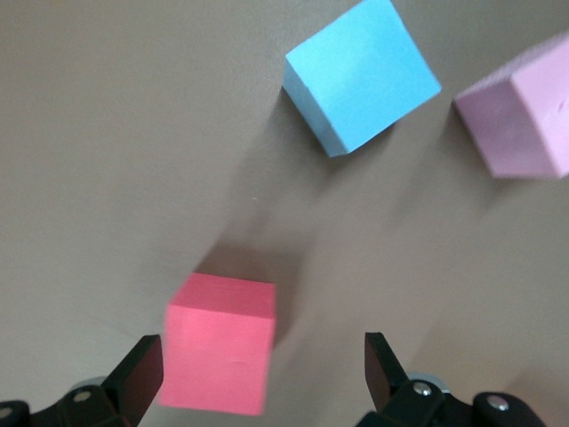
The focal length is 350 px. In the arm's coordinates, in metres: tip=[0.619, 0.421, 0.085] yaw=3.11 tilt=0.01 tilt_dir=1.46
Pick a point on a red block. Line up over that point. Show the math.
Red block: pixel (220, 356)
Going straight down, the gripper lands at: (267, 310)
Offset right in the picture ~ -0.026 m
Offset up in the picture ~ -0.024 m
Picture right, in the arm's axes = (cos(yaw), sin(yaw)) = (cos(3.11), sin(3.11)) = (-1.000, 0.032)
Picture up, in the arm's axes = (-sin(yaw), cos(yaw)) = (-0.032, -1.000)
Move = offset right * picture right + offset up * picture up = -0.026 * (-1.000, 0.032) + (-0.024) * (-0.032, -1.000) = (0.027, 0.023) m
Target = tip + move = (0.619, 0.421) + (0.027, 0.023) = (0.646, 0.444) m
Distance to move = sqrt(0.027**2 + 0.023**2) = 0.035 m
Lined up to begin with (within 0.02 m)? 0.035 >= 0.02, so no
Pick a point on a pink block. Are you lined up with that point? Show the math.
Pink block: pixel (520, 116)
Going straight down, the gripper lands at: (267, 310)
Offset right in the picture ~ 0.145 m
Offset up in the picture ~ 0.109 m
Picture right, in the arm's axes = (cos(yaw), sin(yaw)) = (cos(3.11), sin(3.11)) = (-1.000, 0.032)
Picture up, in the arm's axes = (-sin(yaw), cos(yaw)) = (-0.032, -1.000)
Move = offset right * picture right + offset up * picture up = 0.145 * (-1.000, 0.032) + 0.109 * (-0.032, -1.000) = (-0.148, -0.104) m
Target = tip + move = (0.619, 0.421) + (-0.148, -0.104) = (0.471, 0.317) m
Distance to move = sqrt((-0.148)**2 + (-0.104)**2) = 0.181 m
Lined up (within 0.02 m)? 0.181 >= 0.02, so no
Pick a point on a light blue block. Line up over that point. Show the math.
Light blue block: pixel (364, 76)
Going straight down, the gripper lands at: (267, 310)
Offset right in the picture ~ 0.053 m
Offset up in the picture ~ 0.127 m
Picture right, in the arm's axes = (cos(yaw), sin(yaw)) = (cos(3.11), sin(3.11)) = (-1.000, 0.032)
Picture up, in the arm's axes = (-sin(yaw), cos(yaw)) = (-0.032, -1.000)
Move = offset right * picture right + offset up * picture up = 0.053 * (-1.000, 0.032) + 0.127 * (-0.032, -1.000) = (-0.057, -0.125) m
Target = tip + move = (0.619, 0.421) + (-0.057, -0.125) = (0.562, 0.296) m
Distance to move = sqrt((-0.057)**2 + (-0.125)**2) = 0.137 m
Lined up to begin with (within 0.02 m)? 0.137 >= 0.02, so no
